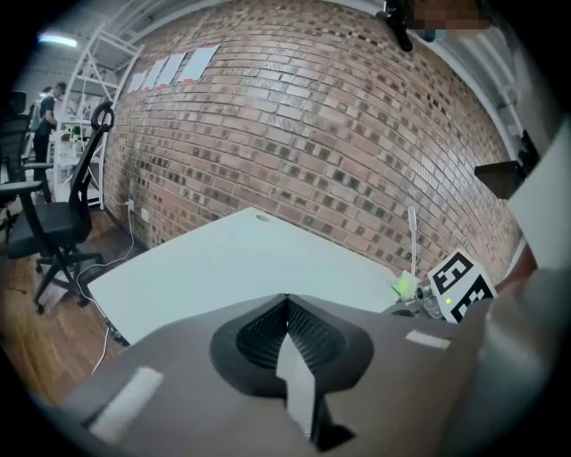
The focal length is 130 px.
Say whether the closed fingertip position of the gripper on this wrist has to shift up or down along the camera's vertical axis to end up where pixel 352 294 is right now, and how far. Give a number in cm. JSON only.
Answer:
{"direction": "down", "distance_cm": 11.4}

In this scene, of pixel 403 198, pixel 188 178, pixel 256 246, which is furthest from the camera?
pixel 188 178

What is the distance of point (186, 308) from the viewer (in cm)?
12.8

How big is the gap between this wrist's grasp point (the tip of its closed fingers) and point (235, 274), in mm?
146

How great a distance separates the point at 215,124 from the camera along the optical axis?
53.3 centimetres

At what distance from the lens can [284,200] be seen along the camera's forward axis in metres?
0.602

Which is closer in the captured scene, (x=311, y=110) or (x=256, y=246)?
(x=256, y=246)

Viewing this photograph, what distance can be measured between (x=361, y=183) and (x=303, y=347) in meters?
0.631

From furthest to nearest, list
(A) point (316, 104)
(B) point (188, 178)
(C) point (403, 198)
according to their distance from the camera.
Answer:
(B) point (188, 178), (C) point (403, 198), (A) point (316, 104)

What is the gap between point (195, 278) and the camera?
0.570 ft

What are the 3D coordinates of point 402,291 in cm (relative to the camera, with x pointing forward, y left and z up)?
(35.8, -42.1, -23.0)

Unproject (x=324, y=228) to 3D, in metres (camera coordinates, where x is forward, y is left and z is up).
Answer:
(0.616, -0.187, -0.009)

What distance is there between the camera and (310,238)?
21.46 inches

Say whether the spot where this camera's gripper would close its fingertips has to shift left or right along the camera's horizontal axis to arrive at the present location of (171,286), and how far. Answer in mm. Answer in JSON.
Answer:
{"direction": "left", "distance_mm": 160}

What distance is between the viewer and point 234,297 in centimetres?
17.6

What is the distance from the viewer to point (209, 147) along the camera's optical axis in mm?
570

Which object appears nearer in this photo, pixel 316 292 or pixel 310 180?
pixel 316 292

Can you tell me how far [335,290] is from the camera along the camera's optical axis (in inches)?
11.20

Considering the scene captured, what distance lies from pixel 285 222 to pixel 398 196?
56.3 cm

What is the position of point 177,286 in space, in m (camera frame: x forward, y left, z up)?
(0.146, 0.146, -0.081)

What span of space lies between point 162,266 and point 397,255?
0.922 m

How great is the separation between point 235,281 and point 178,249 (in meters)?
0.120

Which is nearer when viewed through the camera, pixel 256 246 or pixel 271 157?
pixel 256 246

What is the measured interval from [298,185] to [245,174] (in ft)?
0.818

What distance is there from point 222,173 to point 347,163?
1.911ft

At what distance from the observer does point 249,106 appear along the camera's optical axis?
1.620 feet

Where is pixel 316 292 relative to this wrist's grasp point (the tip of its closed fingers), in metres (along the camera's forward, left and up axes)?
(0.147, -0.058, -0.081)
